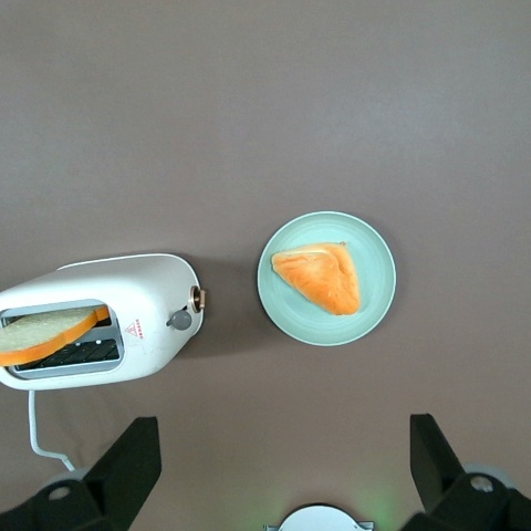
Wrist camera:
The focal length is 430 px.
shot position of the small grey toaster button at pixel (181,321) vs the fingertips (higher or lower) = higher
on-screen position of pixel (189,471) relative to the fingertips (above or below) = below
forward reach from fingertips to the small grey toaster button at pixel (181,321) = 34 centimeters
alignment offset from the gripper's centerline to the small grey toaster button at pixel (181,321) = left by 15 centimeters, then down by 6 centimeters
